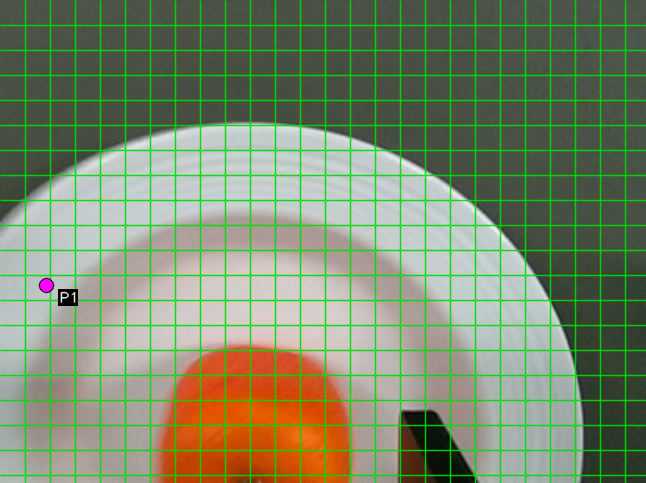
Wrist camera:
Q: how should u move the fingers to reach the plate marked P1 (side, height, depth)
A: left by 5.3 cm, up by 1.5 cm and forward by 10.0 cm
